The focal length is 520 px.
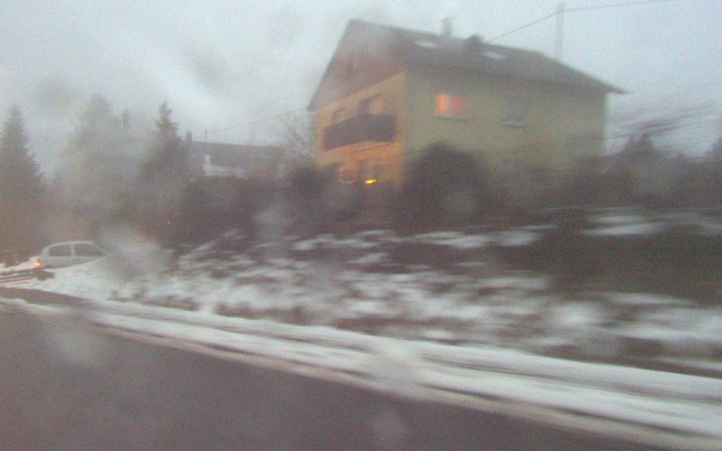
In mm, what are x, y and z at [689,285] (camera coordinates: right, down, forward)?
(3693, 672, 6284)

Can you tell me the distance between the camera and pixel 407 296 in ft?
26.4

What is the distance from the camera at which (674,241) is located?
6.62 m

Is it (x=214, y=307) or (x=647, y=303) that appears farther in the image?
(x=214, y=307)

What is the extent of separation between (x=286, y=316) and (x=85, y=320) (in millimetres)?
3950

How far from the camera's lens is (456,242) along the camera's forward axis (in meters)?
8.48

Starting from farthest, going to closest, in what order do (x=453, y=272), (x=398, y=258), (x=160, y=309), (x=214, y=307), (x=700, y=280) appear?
(x=160, y=309), (x=214, y=307), (x=398, y=258), (x=453, y=272), (x=700, y=280)

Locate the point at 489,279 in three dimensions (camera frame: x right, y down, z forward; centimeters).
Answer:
(180, 75, 761)

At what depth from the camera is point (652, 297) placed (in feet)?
21.0

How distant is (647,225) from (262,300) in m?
6.09

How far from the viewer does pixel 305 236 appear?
10660 mm

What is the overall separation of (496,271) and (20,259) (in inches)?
920

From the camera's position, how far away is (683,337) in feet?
19.1

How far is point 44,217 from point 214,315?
23.1 m

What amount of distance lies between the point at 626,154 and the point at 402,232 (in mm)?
3504

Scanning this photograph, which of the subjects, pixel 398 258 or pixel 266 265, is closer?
pixel 398 258

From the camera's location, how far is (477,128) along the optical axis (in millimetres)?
23634

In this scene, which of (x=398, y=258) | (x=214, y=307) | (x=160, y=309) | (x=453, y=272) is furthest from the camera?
(x=160, y=309)

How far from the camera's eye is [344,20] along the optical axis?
1.27 m

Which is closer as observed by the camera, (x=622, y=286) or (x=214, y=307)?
(x=622, y=286)

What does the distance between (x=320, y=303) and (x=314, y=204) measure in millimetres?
2745

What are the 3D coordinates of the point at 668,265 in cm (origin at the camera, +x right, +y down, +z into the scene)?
(362, 46, 656)

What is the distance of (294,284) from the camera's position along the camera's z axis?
373 inches
